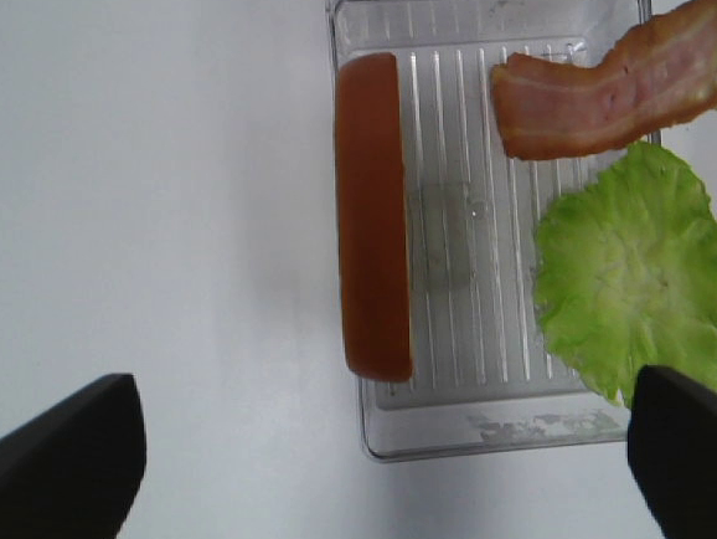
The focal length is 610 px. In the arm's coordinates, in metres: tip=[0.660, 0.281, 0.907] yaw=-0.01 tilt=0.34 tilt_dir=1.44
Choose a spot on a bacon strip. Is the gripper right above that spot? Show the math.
Bacon strip: pixel (669, 71)
Where the gripper would land: (374, 357)
Error right in the image ≈ 0.116 m
Error up in the image ≈ 0.100 m
Image right, in the arm's axes = (cos(yaw), sin(yaw)) = (cos(-0.01), sin(-0.01)) = (1.000, -0.010)
Image up, in the arm's axes = (-sin(yaw), cos(yaw)) = (0.010, 1.000)
Move = error right · image right + error up · image up = 0.116 · (1.000, -0.010) + 0.100 · (0.010, 1.000) = (0.117, 0.099) m
Target = tip + move = (0.660, 0.281) + (0.117, 0.099) = (0.777, 0.380) m
Length of the move = √(0.117² + 0.099²) = 0.153 m
Lined up (within 0.02 m)? 0.153 ≥ 0.02, so no
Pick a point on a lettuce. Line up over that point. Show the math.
Lettuce: pixel (639, 288)
Where the gripper would land: (374, 357)
Error right in the image ≈ 0.120 m
Error up in the image ≈ 0.013 m
Image right, in the arm's axes = (cos(yaw), sin(yaw)) = (cos(-0.01), sin(-0.01)) = (1.000, -0.010)
Image up, in the arm's axes = (-sin(yaw), cos(yaw)) = (0.010, 1.000)
Move = error right · image right + error up · image up = 0.120 · (1.000, -0.010) + 0.013 · (0.010, 1.000) = (0.120, 0.012) m
Target = tip + move = (0.660, 0.281) + (0.120, 0.012) = (0.780, 0.293) m
Length of the move = √(0.120² + 0.012²) = 0.121 m
Lined up before moving (within 0.02 m)? 0.121 ≥ 0.02, so no
